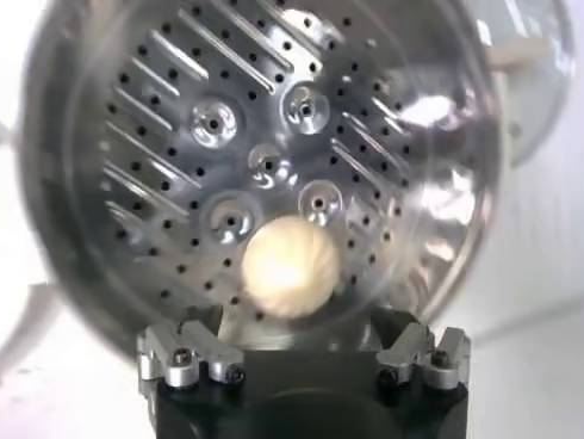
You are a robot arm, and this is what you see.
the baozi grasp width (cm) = 7.7
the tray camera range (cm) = 29.9
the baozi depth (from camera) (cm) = 27.8
